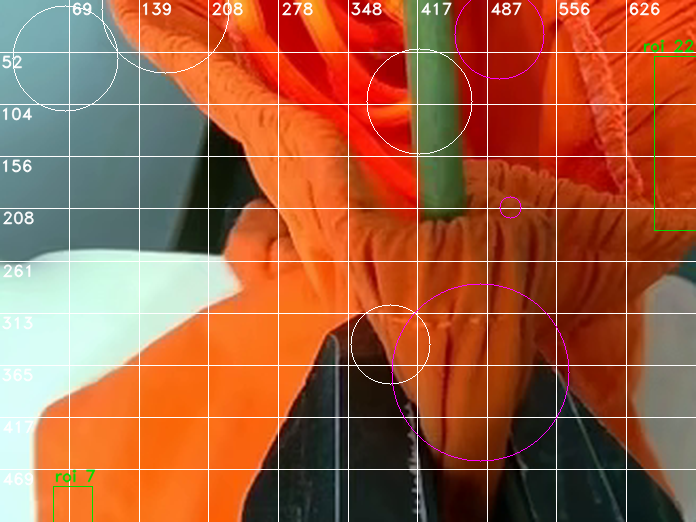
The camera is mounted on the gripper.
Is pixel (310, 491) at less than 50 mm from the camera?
No
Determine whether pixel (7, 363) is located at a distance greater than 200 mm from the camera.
Yes
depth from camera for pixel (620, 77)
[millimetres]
~118 mm
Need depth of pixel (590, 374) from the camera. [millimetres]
~106 mm
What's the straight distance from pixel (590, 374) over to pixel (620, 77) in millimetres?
~43 mm
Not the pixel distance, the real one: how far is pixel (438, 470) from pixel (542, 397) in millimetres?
~11 mm
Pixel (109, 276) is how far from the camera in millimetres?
~382 mm
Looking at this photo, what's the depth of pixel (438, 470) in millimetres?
~68 mm
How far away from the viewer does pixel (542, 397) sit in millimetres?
~72 mm
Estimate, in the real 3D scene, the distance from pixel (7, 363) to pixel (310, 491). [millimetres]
~350 mm
